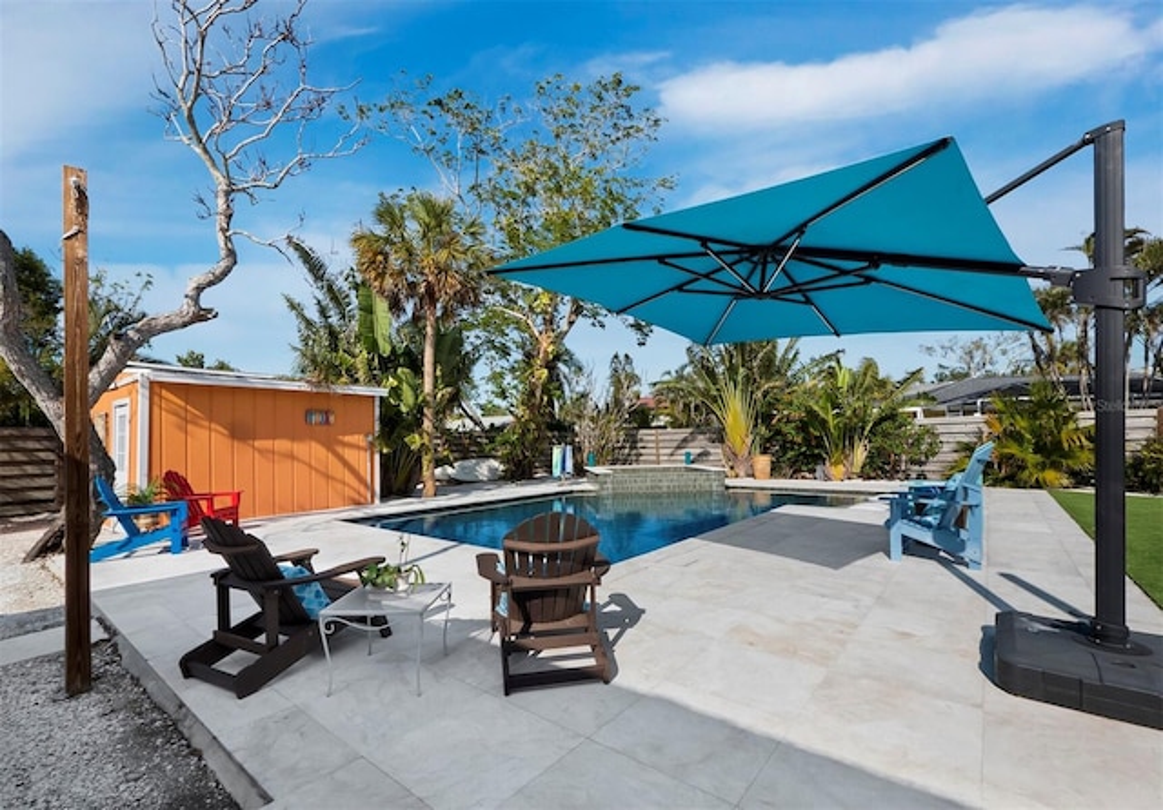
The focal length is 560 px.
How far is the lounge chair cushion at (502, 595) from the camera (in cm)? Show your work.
Edge pixels: (502, 559), (500, 616)
Real size ≈ 36.9 cm
Size in the image = √((502 - 500)² + (616 - 559)²) = 57 px
Depth = focal length · real size / size in the image = 560 · 36.9 / 57 = 362.5 cm
